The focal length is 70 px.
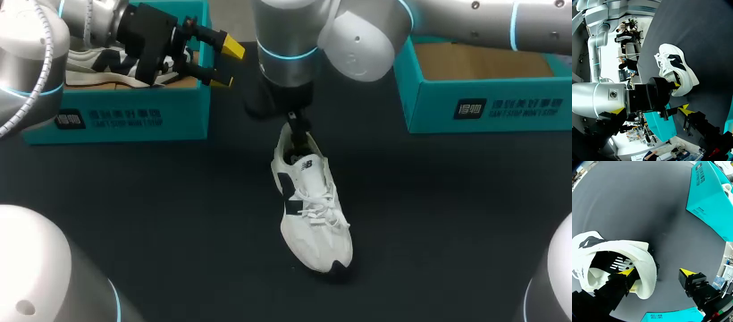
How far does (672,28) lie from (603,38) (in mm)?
521

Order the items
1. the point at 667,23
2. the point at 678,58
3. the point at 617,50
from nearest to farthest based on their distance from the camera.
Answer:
the point at 678,58, the point at 667,23, the point at 617,50

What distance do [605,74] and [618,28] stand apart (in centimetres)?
286.9

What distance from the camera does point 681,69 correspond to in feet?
0.816

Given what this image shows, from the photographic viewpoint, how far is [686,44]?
26.0 centimetres

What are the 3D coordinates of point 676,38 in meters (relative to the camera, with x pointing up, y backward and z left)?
(0.212, -0.302, -0.122)

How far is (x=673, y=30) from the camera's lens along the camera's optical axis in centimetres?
29.7

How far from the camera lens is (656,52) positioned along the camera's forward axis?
51.2 centimetres

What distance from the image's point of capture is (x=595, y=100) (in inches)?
4.33

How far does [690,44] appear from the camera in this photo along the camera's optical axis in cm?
23.8

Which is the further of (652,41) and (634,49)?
(634,49)

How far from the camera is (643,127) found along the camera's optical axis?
240.1 centimetres

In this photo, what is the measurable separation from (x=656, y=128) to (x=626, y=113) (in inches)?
28.68

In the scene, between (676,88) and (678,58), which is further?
(678,58)

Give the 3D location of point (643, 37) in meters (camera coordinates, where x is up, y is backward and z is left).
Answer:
(1.865, -2.643, 0.379)

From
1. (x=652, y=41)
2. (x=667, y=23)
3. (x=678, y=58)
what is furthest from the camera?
(x=652, y=41)

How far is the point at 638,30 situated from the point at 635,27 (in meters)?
0.493

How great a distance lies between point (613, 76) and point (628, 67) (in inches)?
54.78

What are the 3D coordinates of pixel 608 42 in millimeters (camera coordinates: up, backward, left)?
(2364, -3303, 2743)

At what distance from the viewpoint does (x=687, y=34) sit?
0.236 meters

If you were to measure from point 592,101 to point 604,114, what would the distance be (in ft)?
0.289

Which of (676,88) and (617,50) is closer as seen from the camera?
(676,88)

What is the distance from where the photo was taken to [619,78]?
3.027 metres
